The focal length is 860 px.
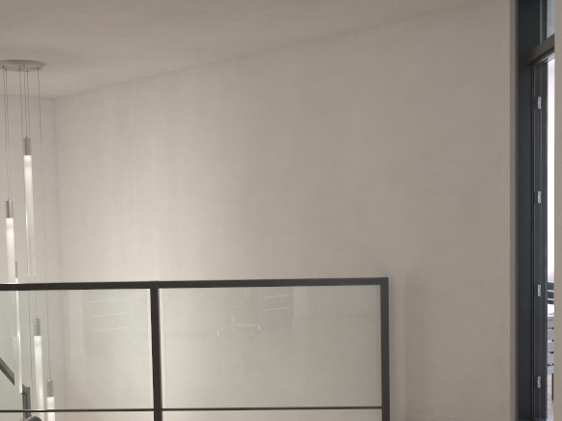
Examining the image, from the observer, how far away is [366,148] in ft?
19.7

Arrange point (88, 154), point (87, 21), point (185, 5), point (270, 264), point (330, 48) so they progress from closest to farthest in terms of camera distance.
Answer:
point (185, 5) < point (87, 21) < point (330, 48) < point (270, 264) < point (88, 154)

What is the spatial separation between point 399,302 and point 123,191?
347 centimetres

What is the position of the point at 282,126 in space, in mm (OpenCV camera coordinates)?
(14, -634, 6603)

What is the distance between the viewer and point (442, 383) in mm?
5527

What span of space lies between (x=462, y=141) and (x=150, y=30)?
2221 millimetres

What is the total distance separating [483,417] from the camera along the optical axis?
530cm

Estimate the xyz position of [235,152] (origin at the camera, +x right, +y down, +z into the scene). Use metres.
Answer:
(-0.37, -0.47, 7.01)

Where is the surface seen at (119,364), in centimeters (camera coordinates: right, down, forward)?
(-111, 106, 583)

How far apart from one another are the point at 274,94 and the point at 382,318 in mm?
2002

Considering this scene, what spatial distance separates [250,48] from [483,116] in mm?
2081

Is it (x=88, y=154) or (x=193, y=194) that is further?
(x=88, y=154)

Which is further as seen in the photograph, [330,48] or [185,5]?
[330,48]

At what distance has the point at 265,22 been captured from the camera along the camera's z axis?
5.74 m

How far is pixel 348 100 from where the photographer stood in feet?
20.0

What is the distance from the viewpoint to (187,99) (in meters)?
7.47

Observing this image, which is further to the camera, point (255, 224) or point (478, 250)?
point (255, 224)

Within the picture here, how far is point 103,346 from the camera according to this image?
19.1 feet

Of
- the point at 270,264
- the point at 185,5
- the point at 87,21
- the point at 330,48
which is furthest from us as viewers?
the point at 270,264

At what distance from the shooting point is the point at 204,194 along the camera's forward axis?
732 cm

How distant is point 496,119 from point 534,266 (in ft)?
3.11

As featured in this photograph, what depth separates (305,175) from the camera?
6.43 metres

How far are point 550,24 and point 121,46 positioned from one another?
10.4 feet
